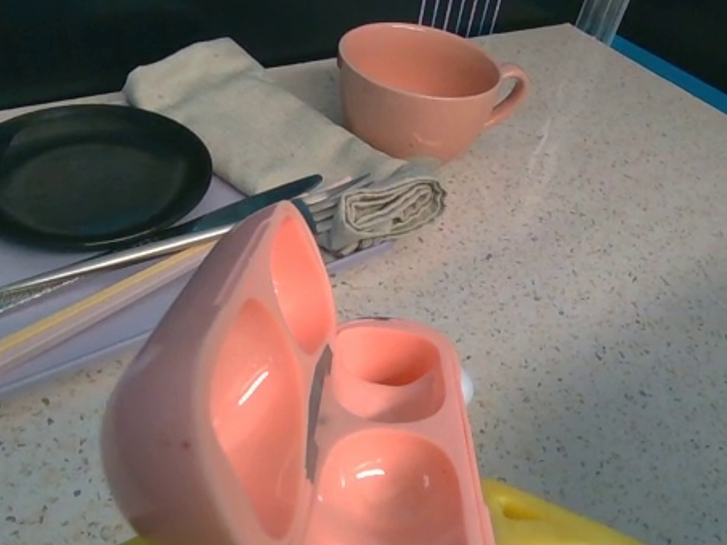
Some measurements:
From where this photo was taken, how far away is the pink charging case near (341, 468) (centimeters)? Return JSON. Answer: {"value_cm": 7.2}
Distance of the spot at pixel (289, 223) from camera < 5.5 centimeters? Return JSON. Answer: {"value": false}
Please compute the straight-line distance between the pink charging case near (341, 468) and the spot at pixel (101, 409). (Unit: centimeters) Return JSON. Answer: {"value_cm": 25.7}
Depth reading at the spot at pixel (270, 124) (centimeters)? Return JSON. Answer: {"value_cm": 44.8}
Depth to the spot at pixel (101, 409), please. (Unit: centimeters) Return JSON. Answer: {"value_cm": 29.4}
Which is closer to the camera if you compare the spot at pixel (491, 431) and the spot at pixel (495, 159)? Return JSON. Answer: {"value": "spot at pixel (491, 431)"}
